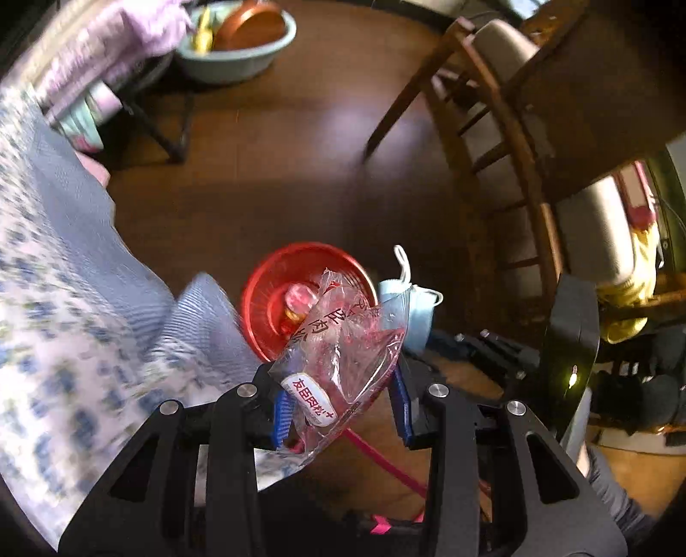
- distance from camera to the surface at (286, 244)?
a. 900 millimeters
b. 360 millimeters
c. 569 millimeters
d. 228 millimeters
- c
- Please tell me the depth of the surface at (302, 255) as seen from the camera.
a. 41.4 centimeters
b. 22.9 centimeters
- a
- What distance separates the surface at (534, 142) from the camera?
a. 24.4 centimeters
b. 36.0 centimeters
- a
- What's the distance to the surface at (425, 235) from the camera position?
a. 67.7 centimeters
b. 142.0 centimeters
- a
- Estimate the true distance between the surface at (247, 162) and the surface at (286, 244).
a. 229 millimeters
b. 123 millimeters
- a
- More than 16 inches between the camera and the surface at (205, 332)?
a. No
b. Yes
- a
